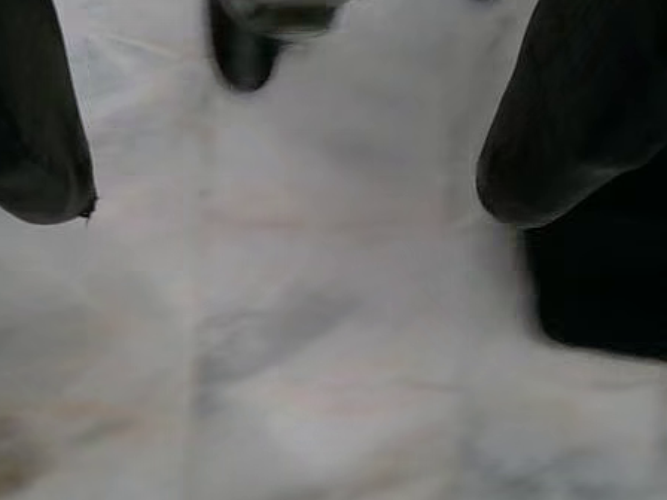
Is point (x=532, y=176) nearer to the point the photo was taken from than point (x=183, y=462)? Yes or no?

Yes.

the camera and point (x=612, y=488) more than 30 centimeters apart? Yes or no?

Yes.

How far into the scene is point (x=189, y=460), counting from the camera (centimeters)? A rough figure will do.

Maybe 63 centimeters.

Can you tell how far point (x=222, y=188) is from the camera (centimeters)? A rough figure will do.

It's roughly 60 centimeters from the lens.

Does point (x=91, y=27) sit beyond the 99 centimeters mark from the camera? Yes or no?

No.

